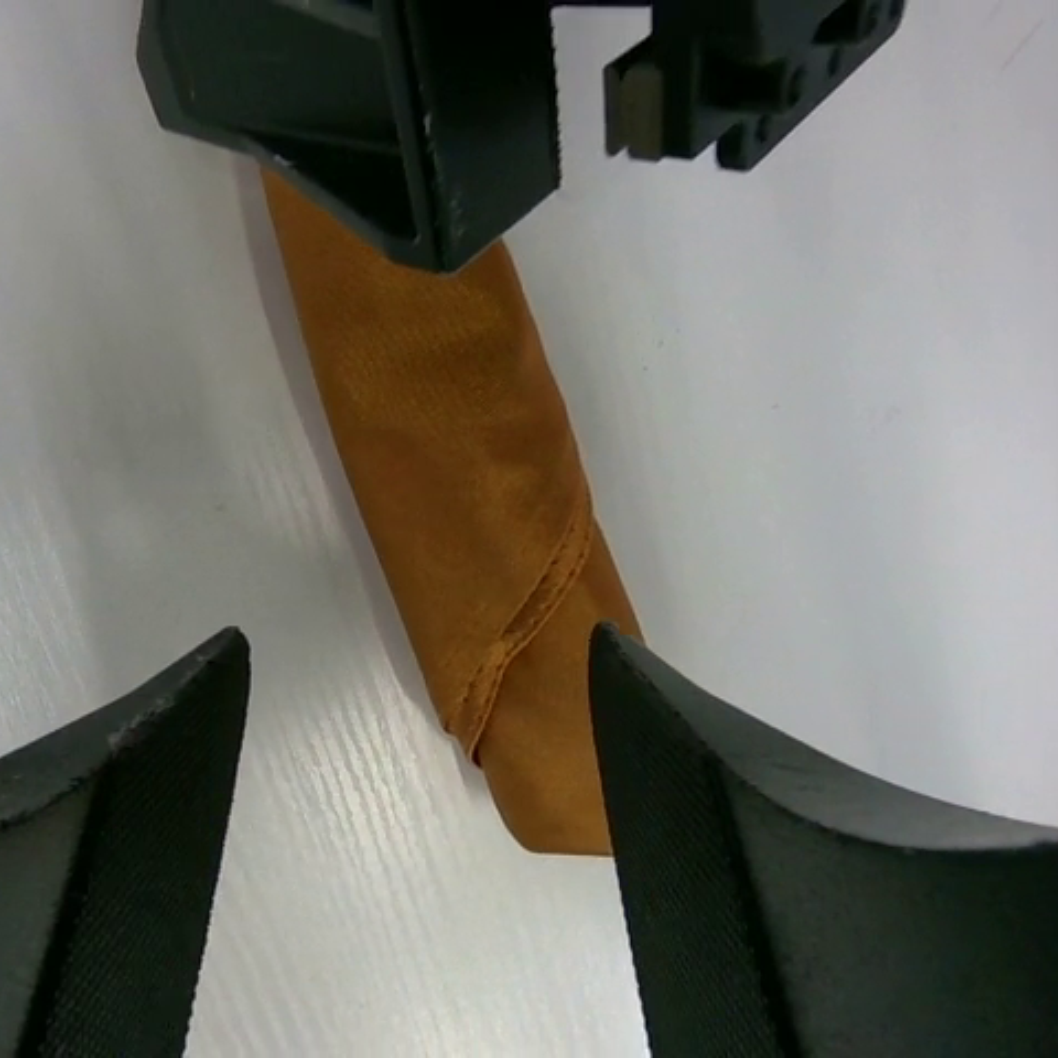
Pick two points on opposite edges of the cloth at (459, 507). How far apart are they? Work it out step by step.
Real size ≈ 4.5 cm
Edges: (372, 537), (581, 467)
Size in pixels = √((581 − 372)² + (537 − 467)²) = 220 px
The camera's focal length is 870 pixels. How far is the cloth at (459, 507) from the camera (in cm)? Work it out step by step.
Depth = focal length × real size / size in pixels = 870 × 4.5 / 220 = 17.8 cm
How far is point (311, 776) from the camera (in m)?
0.19
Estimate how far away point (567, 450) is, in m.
0.18
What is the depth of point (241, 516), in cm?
18.1
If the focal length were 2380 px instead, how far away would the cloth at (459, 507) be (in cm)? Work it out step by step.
Depth = focal length × real size / size in pixels = 2380 × 4.5 / 220 = 48.7 cm
